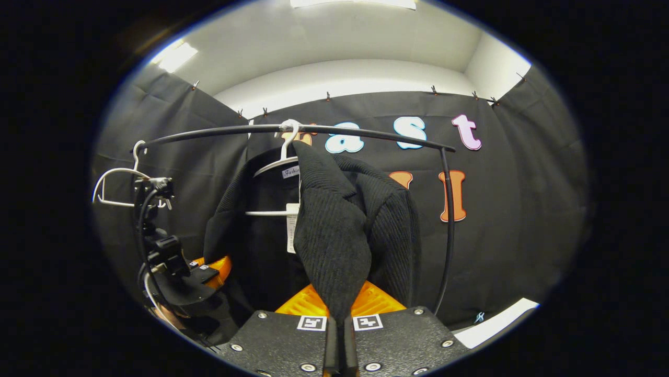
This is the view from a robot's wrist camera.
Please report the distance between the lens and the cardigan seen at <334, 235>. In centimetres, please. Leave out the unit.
12.2
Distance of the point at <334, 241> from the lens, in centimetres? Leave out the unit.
11.9
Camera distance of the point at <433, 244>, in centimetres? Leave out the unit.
72.2
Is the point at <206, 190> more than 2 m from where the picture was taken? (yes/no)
no
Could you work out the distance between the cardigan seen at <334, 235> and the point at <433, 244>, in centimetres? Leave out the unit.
82.9
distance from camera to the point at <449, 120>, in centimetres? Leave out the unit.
74.1
